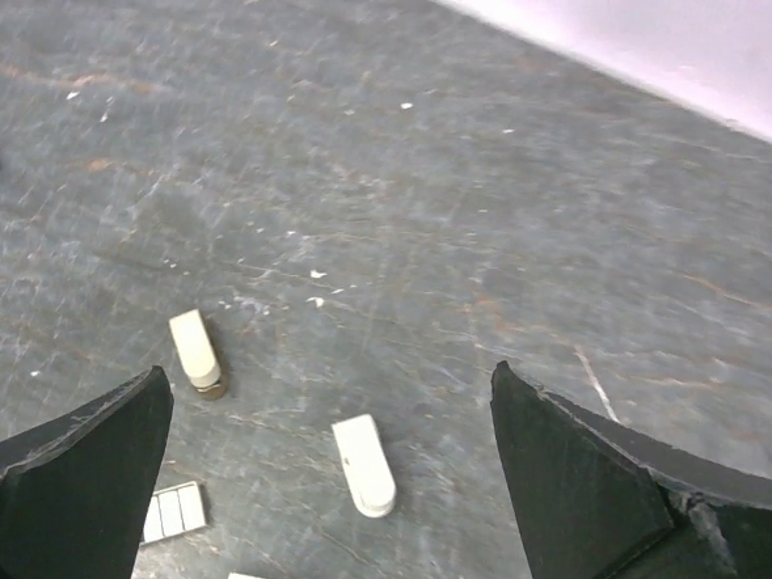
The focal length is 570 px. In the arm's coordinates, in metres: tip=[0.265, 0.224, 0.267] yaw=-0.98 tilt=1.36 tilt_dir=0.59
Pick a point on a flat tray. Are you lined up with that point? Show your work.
Flat tray: pixel (174, 512)
Spot straight below the gripper: (333, 517)
Gap right in the picture: about -0.106 m
Gap up in the picture: about 0.002 m
Picture right, in the arm's axes = (cos(yaw), sin(yaw)) = (cos(-0.98), sin(-0.98)) = (0.557, -0.830)
Picture up, in the arm's axes = (-sin(yaw), cos(yaw)) = (0.830, 0.557)
Move = gap right * picture right + gap up * picture up = -0.106 * (0.557, -0.830) + 0.002 * (0.830, 0.557) = (-0.057, 0.089) m
Target = tip + move = (0.265, 0.224) + (-0.057, 0.089) = (0.208, 0.313) m
Distance to move = sqrt((-0.057)^2 + 0.089^2) = 0.106 m
Lined up (within 0.02 m)? 0.106 >= 0.02, so no
